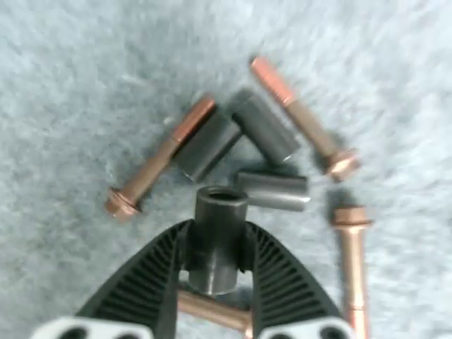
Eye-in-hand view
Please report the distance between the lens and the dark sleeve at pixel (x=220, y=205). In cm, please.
11.2 centimeters
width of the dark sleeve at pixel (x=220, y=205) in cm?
2.0 centimeters
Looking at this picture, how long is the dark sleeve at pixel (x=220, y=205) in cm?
4.0 centimeters
